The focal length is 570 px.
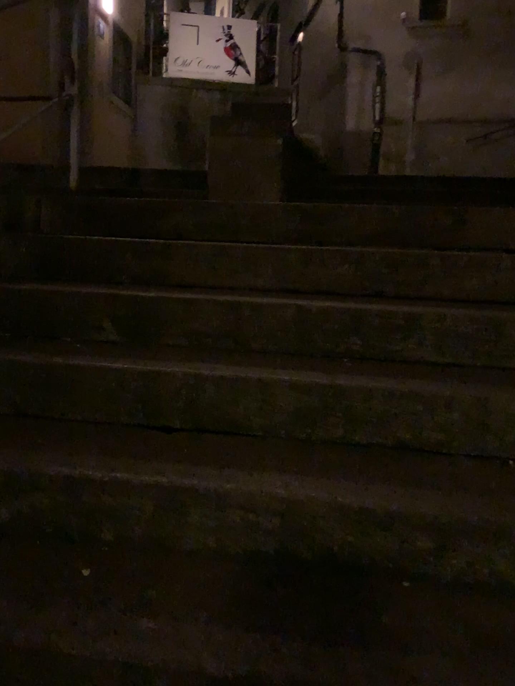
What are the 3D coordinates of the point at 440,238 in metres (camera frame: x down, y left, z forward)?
(-0.37, -0.70, 2.17)

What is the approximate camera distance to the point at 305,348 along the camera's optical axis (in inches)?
69.3

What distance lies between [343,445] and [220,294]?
0.72 m

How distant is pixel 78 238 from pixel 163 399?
3.58ft

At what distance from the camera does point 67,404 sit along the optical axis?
1567mm

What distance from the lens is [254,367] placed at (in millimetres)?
1582

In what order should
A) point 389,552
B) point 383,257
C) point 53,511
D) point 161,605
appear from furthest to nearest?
1. point 383,257
2. point 53,511
3. point 389,552
4. point 161,605

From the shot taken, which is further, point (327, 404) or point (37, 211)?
point (37, 211)

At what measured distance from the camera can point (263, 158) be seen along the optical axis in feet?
12.5

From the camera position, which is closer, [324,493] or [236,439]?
[324,493]

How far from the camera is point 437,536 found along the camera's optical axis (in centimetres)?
115

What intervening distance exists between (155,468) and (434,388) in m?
0.73

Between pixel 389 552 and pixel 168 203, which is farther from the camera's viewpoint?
pixel 168 203

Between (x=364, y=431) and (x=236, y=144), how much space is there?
284 centimetres

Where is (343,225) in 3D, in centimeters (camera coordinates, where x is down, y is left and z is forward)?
(-44, -35, 229)

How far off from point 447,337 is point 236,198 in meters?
2.42

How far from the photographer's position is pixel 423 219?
7.50 feet

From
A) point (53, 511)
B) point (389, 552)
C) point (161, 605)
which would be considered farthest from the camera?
point (53, 511)

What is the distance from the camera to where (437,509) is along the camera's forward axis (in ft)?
3.83

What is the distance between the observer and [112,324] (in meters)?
1.85

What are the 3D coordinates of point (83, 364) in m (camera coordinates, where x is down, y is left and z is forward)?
(0.08, 0.48, 1.57)

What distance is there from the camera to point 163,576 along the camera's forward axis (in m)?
1.15

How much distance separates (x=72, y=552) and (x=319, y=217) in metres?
1.62
